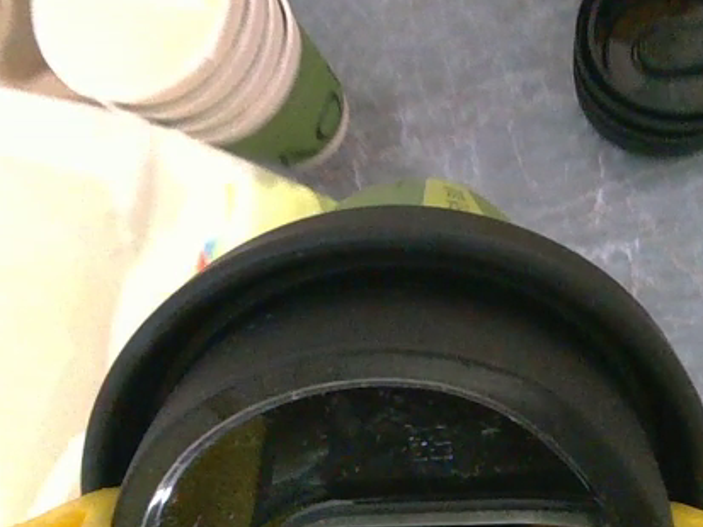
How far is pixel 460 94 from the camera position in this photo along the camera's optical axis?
37.8 cm

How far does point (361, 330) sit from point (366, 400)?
10mm

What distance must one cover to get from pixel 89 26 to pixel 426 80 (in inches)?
7.41

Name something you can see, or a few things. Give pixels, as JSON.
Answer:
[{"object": "takeout coffee", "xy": [395, 393]}]

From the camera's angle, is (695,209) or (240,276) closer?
(240,276)

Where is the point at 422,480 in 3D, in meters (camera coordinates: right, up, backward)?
(0.009, -0.026, -0.079)

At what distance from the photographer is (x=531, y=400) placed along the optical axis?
6.8 centimetres

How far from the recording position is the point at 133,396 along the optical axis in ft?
0.294

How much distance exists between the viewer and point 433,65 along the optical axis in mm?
386

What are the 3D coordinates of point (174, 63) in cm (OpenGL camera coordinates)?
(-6.4, 7.3, -25.1)

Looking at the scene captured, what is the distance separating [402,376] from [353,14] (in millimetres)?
375

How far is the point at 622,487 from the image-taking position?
6.8 cm

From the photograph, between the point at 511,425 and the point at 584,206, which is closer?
the point at 511,425

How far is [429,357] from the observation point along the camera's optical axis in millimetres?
68

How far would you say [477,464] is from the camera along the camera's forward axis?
7.8 cm

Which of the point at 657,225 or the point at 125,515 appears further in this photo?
the point at 657,225

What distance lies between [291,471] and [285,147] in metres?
0.285

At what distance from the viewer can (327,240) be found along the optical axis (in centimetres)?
8.1
